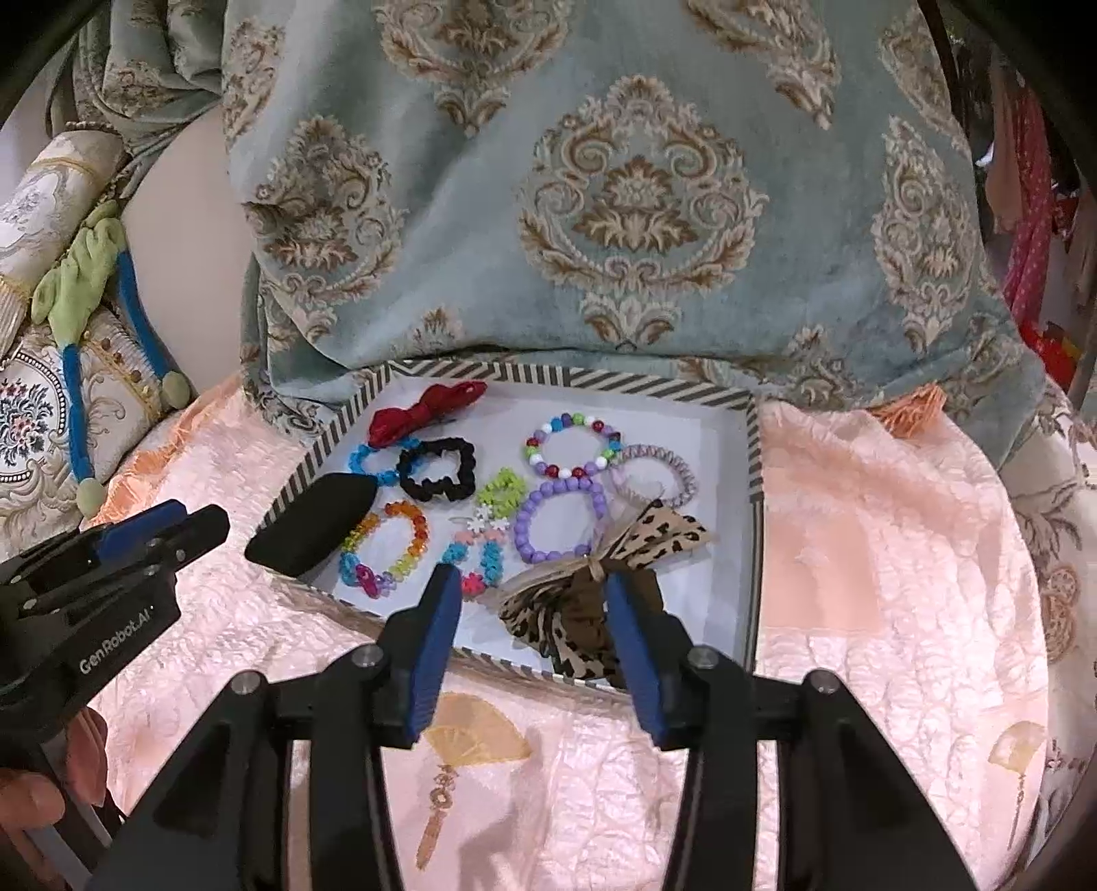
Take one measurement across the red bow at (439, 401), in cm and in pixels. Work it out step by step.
Physical size ≈ 10.6 cm
Opposite edges: (367, 435), (482, 381)
Apparent size = √((482 − 367)² + (435 − 381)²) = 127 px
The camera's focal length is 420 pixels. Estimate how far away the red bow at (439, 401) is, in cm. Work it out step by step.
Distance from the camera = focal length × physical size / apparent size = 420 × 10.6 / 127 = 35.1 cm
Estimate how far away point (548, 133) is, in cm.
27.6
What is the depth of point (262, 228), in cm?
30.4
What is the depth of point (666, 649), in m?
0.081
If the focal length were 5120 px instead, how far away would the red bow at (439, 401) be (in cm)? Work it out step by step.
Distance from the camera = focal length × physical size / apparent size = 5120 × 10.6 / 127 = 427.3 cm
